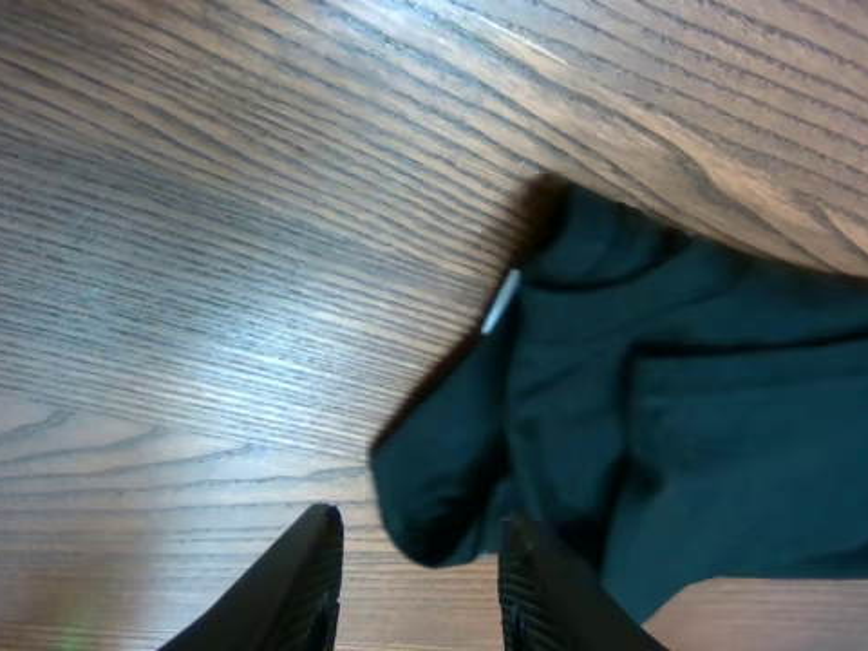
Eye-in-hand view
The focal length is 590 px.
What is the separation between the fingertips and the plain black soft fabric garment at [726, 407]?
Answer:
8 in
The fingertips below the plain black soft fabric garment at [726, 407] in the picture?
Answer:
yes
